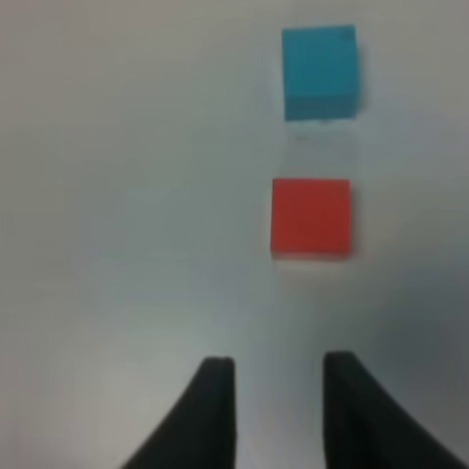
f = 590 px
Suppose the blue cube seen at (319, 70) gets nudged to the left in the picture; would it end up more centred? Yes
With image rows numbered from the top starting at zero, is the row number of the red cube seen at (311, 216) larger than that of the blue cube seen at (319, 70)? Yes
